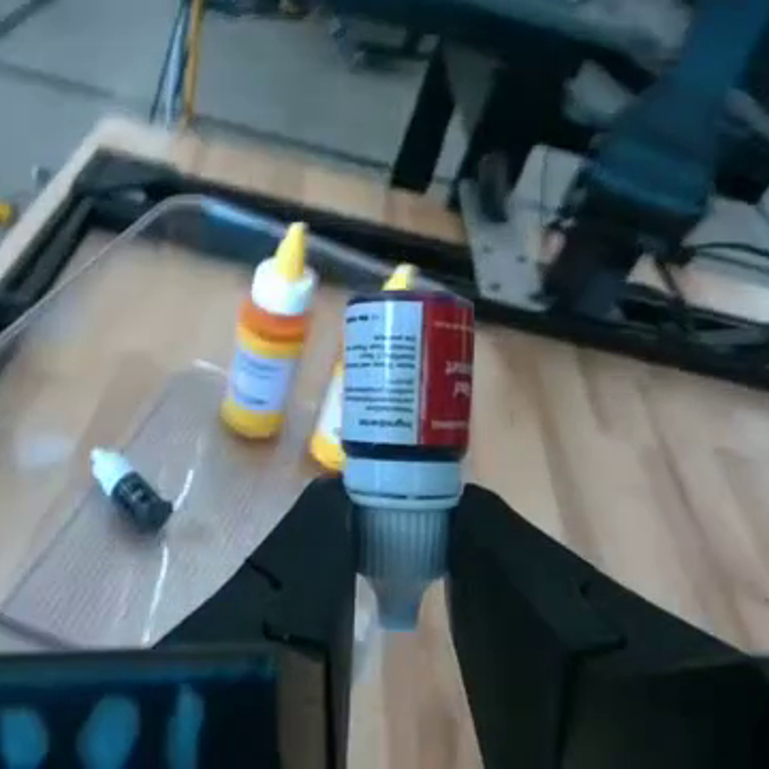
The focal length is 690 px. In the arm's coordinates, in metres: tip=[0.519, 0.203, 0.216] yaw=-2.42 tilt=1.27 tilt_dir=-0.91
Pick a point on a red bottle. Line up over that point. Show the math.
Red bottle: at (406, 406)
Going straight down, the gripper lands at: (407, 515)
Error right in the image ≈ -0.006 m
Error up in the image ≈ -0.002 m
Image right, in the arm's axes = (cos(yaw), sin(yaw)) = (cos(-2.42), sin(-2.42)) = (-0.751, -0.661)
Image up, in the arm's axes = (-sin(yaw), cos(yaw)) = (0.661, -0.751)
Move = error right × image right + error up × image up = -0.006 × (-0.751, -0.661) + (-0.002) × (0.661, -0.751) = (0.003, 0.005) m
Goal = tip + move = (0.519, 0.203) + (0.003, 0.005) = (0.522, 0.208) m
Length of the move = √(0.003² + 0.005²) = 0.006 m
Lined up before the move (within 0.02 m)? 0.006 < 0.02, so yes
